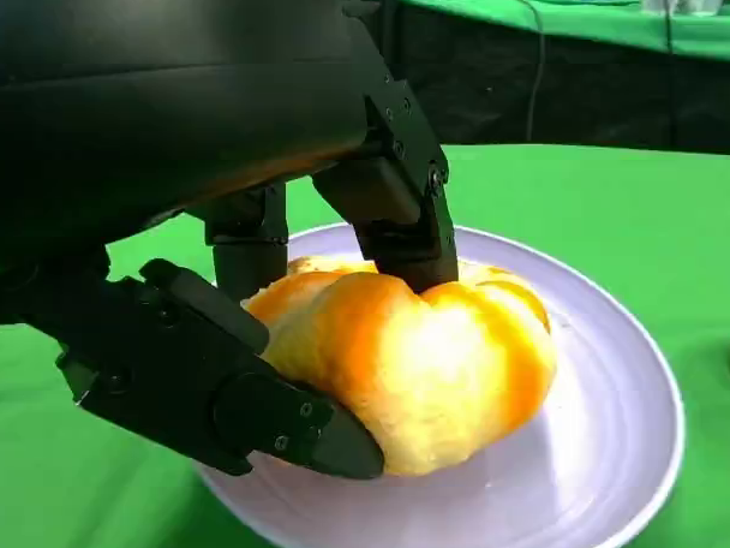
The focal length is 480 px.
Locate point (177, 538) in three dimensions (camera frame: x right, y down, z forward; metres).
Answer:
(-0.059, 0.084, 0.149)

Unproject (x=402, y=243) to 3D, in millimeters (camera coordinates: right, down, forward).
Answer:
(11, -9, 139)

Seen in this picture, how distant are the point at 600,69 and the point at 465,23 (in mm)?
211

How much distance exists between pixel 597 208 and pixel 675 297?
10.9 centimetres

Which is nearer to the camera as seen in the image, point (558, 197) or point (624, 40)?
point (558, 197)

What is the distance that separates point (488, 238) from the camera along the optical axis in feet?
0.839

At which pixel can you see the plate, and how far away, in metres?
(609,468), 0.164 metres

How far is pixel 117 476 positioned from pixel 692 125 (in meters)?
0.853

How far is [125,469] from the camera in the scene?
0.169 metres

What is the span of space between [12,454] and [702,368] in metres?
0.287

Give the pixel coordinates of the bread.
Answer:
[418,358]

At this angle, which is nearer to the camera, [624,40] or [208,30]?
[208,30]

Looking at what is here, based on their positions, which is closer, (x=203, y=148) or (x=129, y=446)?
(x=203, y=148)

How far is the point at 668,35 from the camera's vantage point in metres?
0.651

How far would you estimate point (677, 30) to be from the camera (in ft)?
2.132

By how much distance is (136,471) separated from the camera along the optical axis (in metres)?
0.169

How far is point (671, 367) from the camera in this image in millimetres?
211

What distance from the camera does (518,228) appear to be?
0.320 meters

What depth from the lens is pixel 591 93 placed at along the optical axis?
2.312ft
